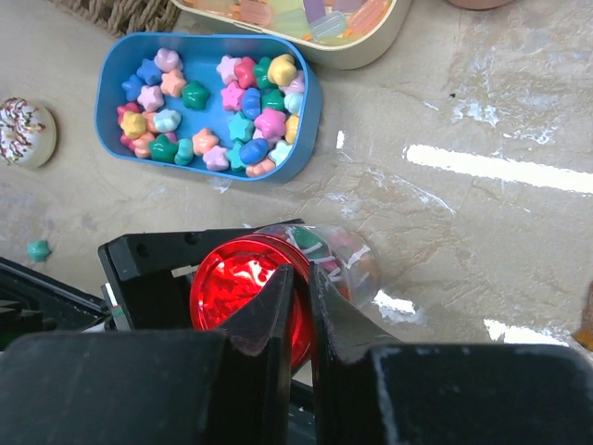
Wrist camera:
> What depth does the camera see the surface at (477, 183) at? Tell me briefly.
24.5 cm from the camera.
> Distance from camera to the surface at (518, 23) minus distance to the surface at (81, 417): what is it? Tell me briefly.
by 20.5 cm
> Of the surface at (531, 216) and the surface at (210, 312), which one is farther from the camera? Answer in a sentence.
The surface at (531, 216) is deeper.
